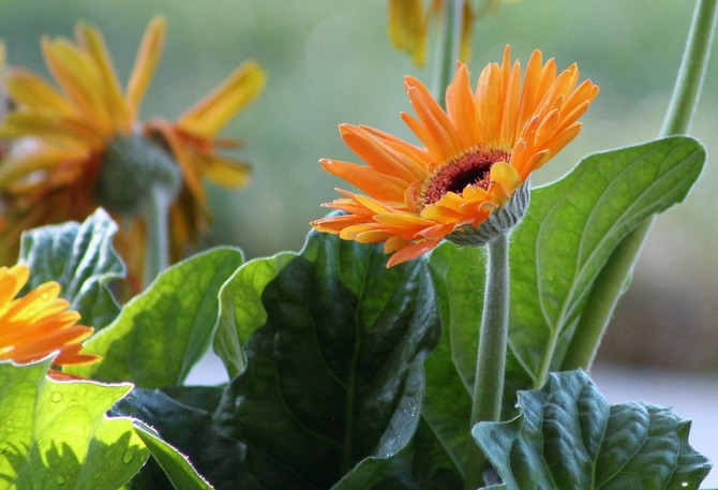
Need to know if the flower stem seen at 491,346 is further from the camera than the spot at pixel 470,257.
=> No.
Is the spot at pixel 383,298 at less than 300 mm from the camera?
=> No.
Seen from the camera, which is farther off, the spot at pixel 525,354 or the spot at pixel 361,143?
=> The spot at pixel 525,354.
